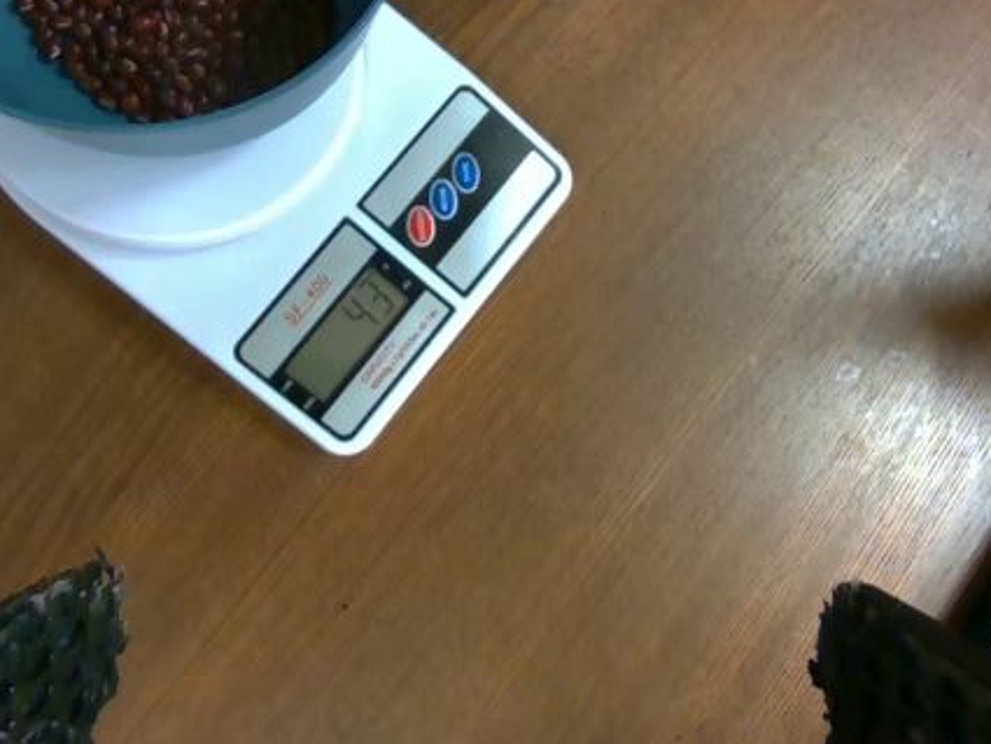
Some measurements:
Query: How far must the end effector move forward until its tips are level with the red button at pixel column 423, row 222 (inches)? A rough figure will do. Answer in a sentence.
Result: Along the tool axis, the red button at pixel column 423, row 222 sits beyond the tool tip by 9 inches.
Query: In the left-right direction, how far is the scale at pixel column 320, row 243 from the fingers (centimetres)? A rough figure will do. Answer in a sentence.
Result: The off-center distance of the scale at pixel column 320, row 243 from the gripper centerline is 6 centimetres to the left.
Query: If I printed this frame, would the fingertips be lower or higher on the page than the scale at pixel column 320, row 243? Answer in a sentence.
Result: In the frame, the fingertips appear lower than the scale at pixel column 320, row 243.
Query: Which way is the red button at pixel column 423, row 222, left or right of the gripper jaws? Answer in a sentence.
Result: Aligning the TCP with the red button at pixel column 423, row 222 requires a shift to the left.
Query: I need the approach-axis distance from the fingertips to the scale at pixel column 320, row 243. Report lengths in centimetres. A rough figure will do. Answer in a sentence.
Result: Depth-wise, along the approach, the scale at pixel column 320, row 243 lies in front of the fingers by 21 centimetres.
